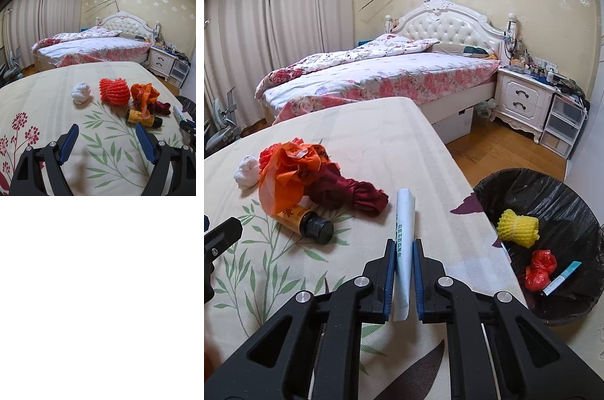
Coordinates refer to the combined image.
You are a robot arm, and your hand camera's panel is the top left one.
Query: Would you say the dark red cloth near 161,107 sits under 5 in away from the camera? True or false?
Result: False.
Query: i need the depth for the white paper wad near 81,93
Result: 18.8 cm.
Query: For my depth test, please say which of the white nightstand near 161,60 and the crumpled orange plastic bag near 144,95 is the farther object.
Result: The white nightstand.
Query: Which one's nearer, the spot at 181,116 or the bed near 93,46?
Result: The spot at 181,116.
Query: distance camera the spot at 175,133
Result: 13.0 cm.
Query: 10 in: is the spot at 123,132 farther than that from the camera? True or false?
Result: False.
